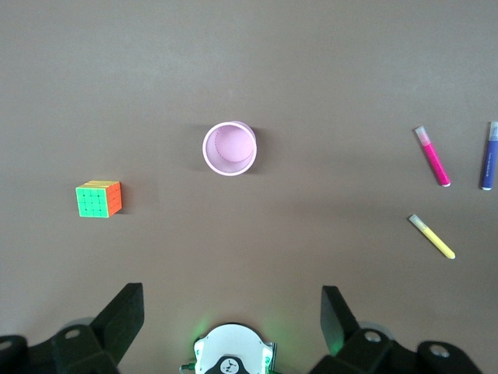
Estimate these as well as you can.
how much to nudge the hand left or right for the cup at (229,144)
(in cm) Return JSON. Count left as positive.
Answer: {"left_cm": 3.3}
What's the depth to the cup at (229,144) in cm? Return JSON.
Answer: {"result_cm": 58.6}
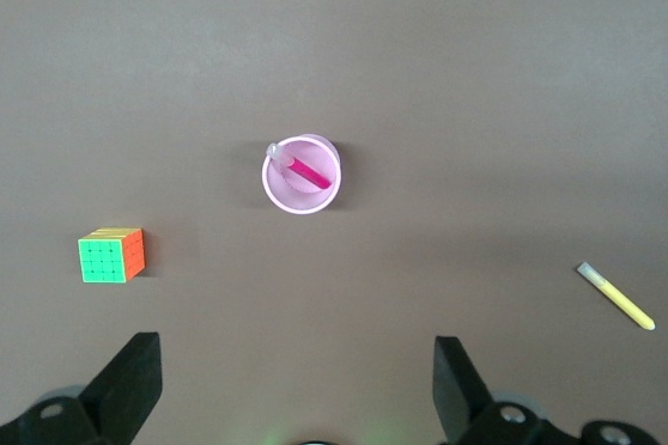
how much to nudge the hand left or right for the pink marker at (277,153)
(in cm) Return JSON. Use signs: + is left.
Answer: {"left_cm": 4.5}
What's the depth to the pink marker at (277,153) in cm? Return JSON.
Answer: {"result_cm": 51.9}
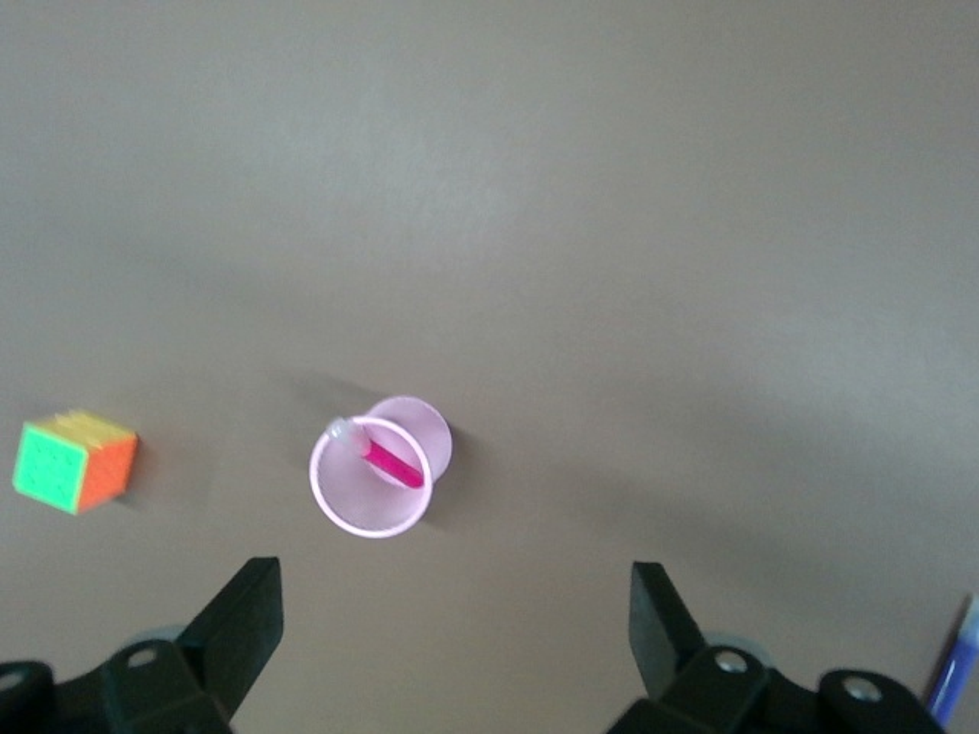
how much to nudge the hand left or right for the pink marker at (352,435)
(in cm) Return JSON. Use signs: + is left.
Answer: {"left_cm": 8.9}
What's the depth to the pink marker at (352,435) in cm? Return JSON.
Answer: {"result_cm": 41.5}
